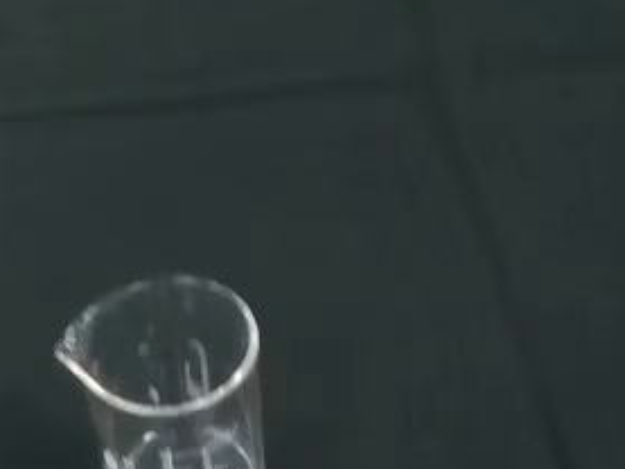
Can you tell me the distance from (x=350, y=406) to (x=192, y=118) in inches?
8.73

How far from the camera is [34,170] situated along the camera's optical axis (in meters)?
0.725

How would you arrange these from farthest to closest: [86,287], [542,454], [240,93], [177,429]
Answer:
1. [240,93]
2. [86,287]
3. [542,454]
4. [177,429]

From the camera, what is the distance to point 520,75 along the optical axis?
0.769 m

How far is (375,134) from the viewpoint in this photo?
29.05 inches

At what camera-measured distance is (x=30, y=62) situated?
79.5 cm

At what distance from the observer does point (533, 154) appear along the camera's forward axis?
72.1 cm

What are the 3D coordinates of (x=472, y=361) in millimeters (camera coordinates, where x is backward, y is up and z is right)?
(-618, -57, 71)

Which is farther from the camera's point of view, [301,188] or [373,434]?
[301,188]

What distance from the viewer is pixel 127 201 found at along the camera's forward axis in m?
0.703

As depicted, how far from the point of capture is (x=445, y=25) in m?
0.807

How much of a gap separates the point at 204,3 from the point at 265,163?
0.157 m

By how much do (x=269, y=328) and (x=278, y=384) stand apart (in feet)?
0.114

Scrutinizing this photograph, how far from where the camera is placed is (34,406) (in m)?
0.606

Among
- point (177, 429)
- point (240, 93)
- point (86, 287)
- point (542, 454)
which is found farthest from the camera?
point (240, 93)

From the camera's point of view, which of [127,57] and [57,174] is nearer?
[57,174]

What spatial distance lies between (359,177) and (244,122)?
0.077 metres

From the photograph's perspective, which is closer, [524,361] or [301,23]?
[524,361]

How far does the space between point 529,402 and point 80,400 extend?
19.7cm

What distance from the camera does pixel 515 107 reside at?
75.0 centimetres

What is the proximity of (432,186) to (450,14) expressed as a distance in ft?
0.504

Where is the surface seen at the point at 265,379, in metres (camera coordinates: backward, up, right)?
(-0.614, -0.065, -0.021)

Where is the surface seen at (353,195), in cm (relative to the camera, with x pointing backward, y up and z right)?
(-70.2, 2.0, 2.1)
